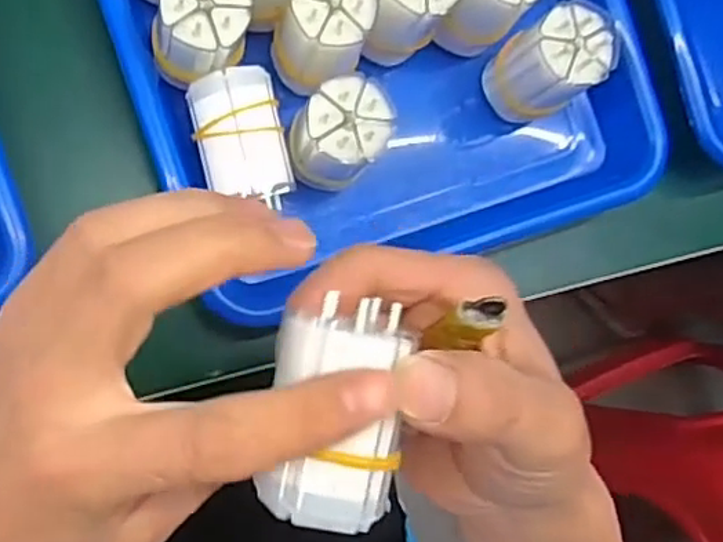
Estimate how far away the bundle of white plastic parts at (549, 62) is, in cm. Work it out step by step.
Opposite edges: (489, 106), (611, 21)
Actual size ≈ 7.0 cm
Apparent size = √((611 − 489)² + (106 − 21)²) = 149 px
Focal length ≈ 770 px
Distance from the camera = focal length × actual size ÷ apparent size = 770 × 7.0 ÷ 149 = 36.2 cm
